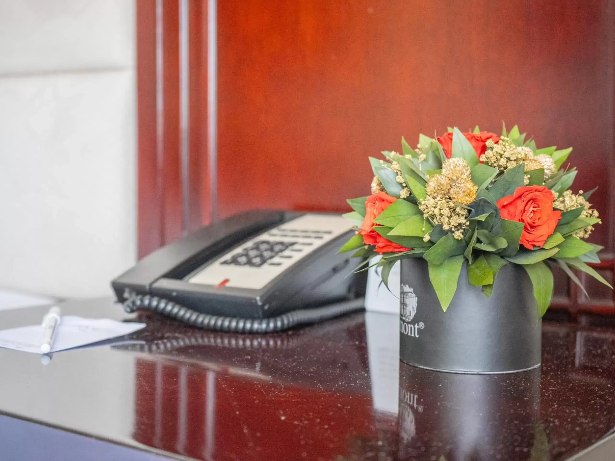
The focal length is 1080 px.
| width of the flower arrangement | 21 cm |
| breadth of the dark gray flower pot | 12 cm |
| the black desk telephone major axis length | 26 cm |
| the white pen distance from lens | 102 cm |
